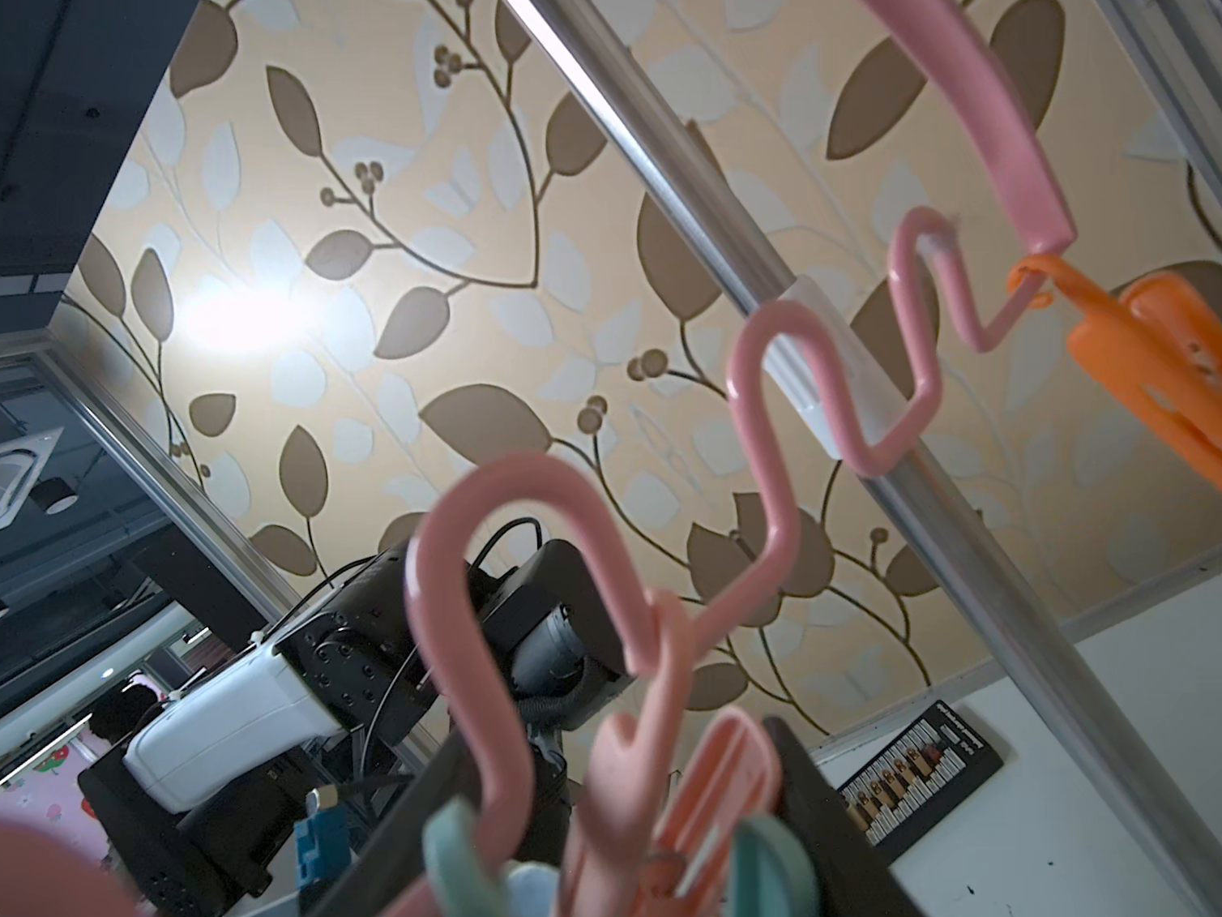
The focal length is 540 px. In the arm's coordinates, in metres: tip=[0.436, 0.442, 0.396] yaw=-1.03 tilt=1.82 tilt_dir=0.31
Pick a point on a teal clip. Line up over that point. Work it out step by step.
Teal clip: at (463, 860)
Where the gripper would land: (661, 808)
Gap right in the image: about -0.011 m
Gap up in the image: about -0.027 m
Image right, in the arm's axes = (cos(yaw), sin(yaw)) = (cos(-1.03), sin(-1.03)) = (0.515, -0.857)
Image up, in the arm's axes = (-sin(yaw), cos(yaw)) = (0.857, 0.515)
Move = gap right * image right + gap up * image up = -0.011 * (0.515, -0.857) + (-0.027) * (0.857, 0.515) = (-0.029, -0.004) m
New position = tip + move = (0.436, 0.442) + (-0.029, -0.004) = (0.407, 0.438) m
Length of the move = sqrt((-0.029)^2 + (-0.004)^2) = 0.029 m
Lined up before moving (within 0.02 m)? 0.029 >= 0.02, so no
